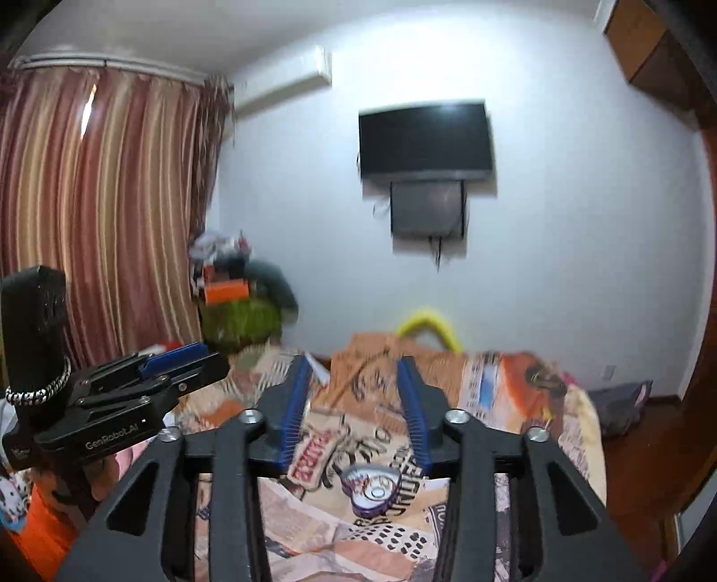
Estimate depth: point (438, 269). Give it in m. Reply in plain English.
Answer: 1.44 meters.
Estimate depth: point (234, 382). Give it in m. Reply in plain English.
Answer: 1.04 meters.
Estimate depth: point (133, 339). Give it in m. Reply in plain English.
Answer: 1.36 meters.
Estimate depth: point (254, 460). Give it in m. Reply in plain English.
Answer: 0.07 meters.
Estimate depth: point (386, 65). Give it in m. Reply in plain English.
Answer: 1.25 meters.
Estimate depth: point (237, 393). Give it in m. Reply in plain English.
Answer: 1.01 meters.
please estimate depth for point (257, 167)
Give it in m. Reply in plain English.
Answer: It's about 1.83 meters away.
